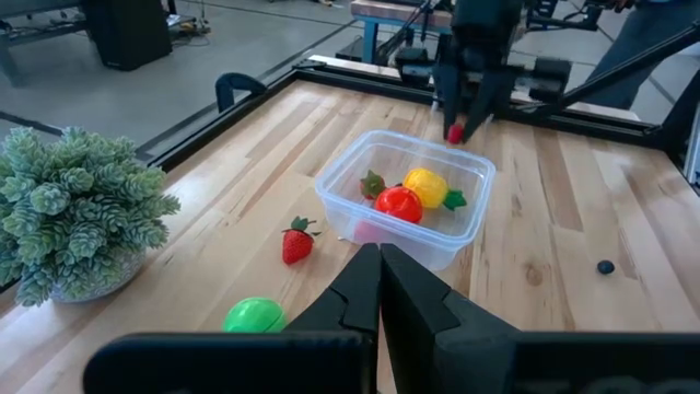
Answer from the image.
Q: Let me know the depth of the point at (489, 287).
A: 1.2 ft.
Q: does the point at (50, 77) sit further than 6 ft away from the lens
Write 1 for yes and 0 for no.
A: 1
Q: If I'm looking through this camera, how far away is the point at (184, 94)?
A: 9.0 ft.
